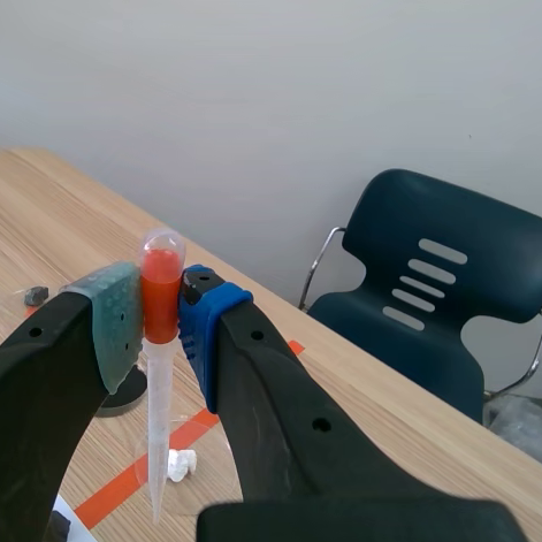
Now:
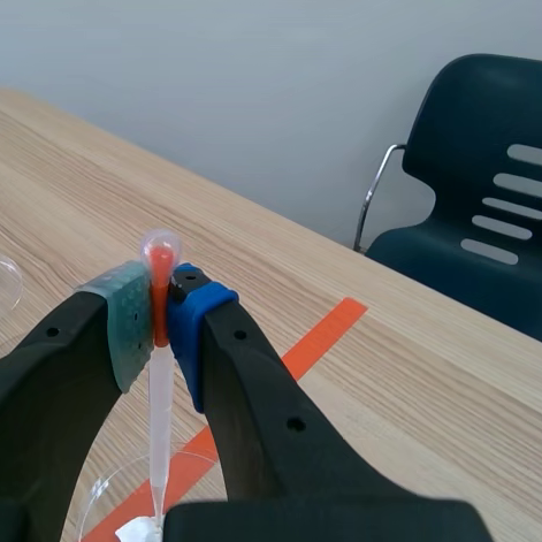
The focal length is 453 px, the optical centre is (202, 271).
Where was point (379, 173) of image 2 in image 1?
[324, 247]
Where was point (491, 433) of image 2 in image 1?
[370, 426]
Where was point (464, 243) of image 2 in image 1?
[385, 309]
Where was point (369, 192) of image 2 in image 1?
[315, 262]
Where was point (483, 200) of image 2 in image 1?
[401, 278]
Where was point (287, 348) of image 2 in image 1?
hidden
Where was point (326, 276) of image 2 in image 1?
[280, 325]
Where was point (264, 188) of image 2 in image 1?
[231, 247]
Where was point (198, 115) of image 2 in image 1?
[184, 183]
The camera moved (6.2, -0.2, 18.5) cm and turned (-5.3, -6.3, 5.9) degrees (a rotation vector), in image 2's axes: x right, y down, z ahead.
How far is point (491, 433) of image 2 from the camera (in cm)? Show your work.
In image 1: (370, 426)
Lens distortion: too large to triangulate
Depth by eye ≈ 28.1 cm
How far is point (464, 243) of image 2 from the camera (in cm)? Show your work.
In image 1: (385, 309)
Lens distortion: small
Without the rotation = (385, 309) rotated by (5.3, 6.3, -5.9) degrees = (446, 245)
Shift in x = 446 − 464 = -18 px
Pixels from centre = 446 − 202 = 244 px
Depth = (focal length × move right − pixels from centre × move ahead) / shift = (453 × 6.2 − 244 × 18.5) / (-18) = (2808.6 − 4514) / (-18) = -1705.4 / (-18) = 94.7 cm
